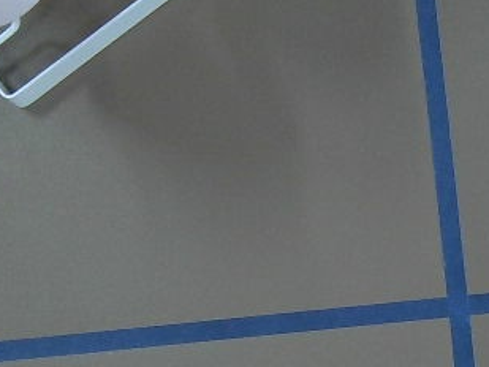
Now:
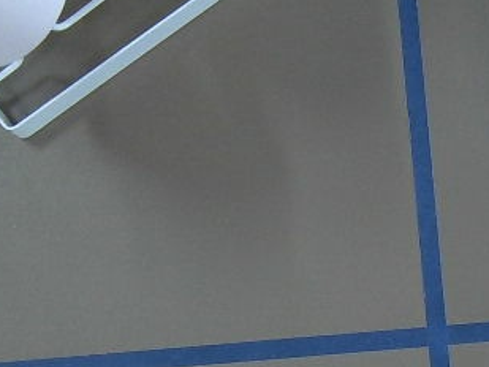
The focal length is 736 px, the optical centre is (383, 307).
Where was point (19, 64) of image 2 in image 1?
[16, 28]
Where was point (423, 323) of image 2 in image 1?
[443, 293]
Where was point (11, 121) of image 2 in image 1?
[9, 89]
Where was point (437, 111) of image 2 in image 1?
[454, 71]
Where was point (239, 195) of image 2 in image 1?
[249, 163]
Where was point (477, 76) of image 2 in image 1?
out of view
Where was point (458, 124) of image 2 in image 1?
[476, 84]
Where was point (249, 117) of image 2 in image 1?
[257, 81]
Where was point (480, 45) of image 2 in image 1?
out of view
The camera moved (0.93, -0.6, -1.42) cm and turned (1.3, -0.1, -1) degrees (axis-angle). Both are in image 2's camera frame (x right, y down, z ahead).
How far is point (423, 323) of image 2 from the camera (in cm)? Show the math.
In image 1: (443, 293)
Lens distortion: small
Corrected for the turn = (443, 293) rotated by (-1.3, 0.1, 1) degrees = (444, 311)
Shift in x = 444 - 423 = 21 px
Pixels from centre = 444 - 383 = 61 px
Depth = (focal length × move right - pixels from centre × move ahead) / shift = (736 × 0.93 - 61 × (-1.42)) / 21 = (684.48 - (-86.62)) / 21 = 771.1 / 21 = 36.7 cm
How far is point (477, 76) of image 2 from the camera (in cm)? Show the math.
In image 1: out of view, so can't triangulate
Estimated depth ≈ 38.3 cm
